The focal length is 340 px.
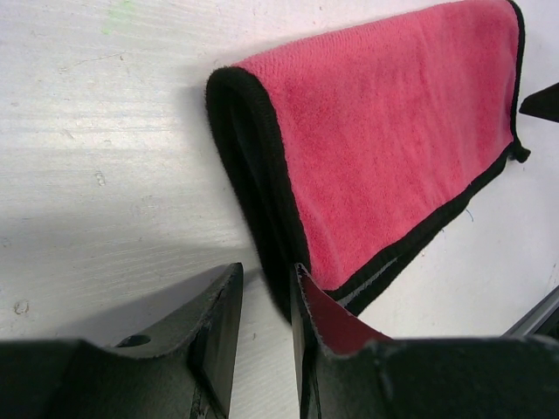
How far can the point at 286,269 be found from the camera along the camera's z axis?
0.161m

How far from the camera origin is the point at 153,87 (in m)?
0.127

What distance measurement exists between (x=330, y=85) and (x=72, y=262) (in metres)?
0.134

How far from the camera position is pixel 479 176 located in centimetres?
28.1

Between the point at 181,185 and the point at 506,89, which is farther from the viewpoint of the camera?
the point at 506,89

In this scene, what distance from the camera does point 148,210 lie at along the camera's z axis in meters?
0.127

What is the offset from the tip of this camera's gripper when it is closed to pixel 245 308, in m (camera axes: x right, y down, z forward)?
(-0.010, 0.019, 0.007)

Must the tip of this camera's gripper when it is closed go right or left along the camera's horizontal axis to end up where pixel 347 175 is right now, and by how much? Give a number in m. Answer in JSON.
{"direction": "right", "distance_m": 0.041}

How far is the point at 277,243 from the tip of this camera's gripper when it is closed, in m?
0.014

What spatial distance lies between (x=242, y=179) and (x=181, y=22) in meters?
0.066

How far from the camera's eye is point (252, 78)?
134 mm

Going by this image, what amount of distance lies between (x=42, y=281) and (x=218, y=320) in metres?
0.063

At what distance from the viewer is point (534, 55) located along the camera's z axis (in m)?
0.370

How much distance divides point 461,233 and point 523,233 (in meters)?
0.145

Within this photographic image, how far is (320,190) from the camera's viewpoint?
17.0 cm

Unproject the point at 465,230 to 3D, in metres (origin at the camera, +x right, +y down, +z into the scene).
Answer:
(0.152, 0.015, 0.284)

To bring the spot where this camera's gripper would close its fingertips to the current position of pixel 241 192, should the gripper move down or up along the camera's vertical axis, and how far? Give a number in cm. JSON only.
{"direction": "up", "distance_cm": 3.3}

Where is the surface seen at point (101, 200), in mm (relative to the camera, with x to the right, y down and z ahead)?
(-64, -4, 118)

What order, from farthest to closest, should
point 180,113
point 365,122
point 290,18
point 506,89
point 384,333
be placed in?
point 506,89 > point 384,333 > point 365,122 > point 290,18 > point 180,113

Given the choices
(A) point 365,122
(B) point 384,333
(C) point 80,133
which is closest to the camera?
(C) point 80,133

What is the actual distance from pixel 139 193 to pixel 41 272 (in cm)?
4.0

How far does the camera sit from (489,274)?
31.6 centimetres

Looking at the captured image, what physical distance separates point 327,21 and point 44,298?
17.9cm

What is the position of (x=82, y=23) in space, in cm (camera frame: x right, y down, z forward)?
(-6.8, -6.3, 11.2)

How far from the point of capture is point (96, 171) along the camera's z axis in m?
0.116

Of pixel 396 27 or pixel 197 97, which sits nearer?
pixel 197 97
